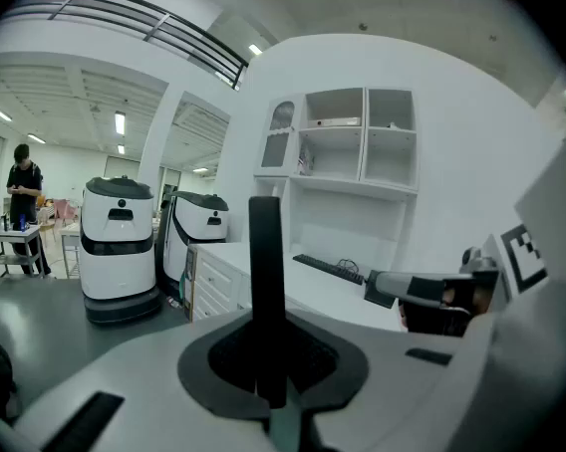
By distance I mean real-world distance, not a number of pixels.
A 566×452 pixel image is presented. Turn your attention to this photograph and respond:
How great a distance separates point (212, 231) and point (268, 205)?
4.639ft

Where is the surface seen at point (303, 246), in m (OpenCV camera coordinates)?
(0.153, 0.151, 1.106)

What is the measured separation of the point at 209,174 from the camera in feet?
14.989

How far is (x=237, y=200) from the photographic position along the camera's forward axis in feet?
5.328

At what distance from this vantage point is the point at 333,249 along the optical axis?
1031mm

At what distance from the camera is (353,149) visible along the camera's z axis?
3.115 ft

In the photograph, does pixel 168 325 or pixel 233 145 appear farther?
pixel 233 145

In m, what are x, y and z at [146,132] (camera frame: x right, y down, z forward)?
(-3.090, -2.249, 2.380)

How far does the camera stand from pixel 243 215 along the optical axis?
5.120 ft

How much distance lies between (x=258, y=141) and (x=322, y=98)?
0.836m

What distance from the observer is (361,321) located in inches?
15.72

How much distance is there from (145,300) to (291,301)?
116.1cm

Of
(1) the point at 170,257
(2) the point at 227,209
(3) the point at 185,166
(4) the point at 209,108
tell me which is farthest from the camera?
(3) the point at 185,166

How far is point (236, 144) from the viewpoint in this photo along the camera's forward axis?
67.13 inches

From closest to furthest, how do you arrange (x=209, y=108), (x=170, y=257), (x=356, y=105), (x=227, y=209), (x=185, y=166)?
(x=356, y=105)
(x=170, y=257)
(x=227, y=209)
(x=209, y=108)
(x=185, y=166)

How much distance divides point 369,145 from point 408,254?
2.338 ft

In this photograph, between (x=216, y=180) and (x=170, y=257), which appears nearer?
(x=170, y=257)

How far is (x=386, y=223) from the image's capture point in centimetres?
86.9

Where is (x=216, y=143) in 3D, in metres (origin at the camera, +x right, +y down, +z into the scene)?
(-1.596, -2.065, 3.260)

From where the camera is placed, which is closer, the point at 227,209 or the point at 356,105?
the point at 356,105

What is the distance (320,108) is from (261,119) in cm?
82.1

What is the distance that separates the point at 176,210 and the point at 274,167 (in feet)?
3.160

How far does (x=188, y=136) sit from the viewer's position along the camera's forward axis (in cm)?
286.8
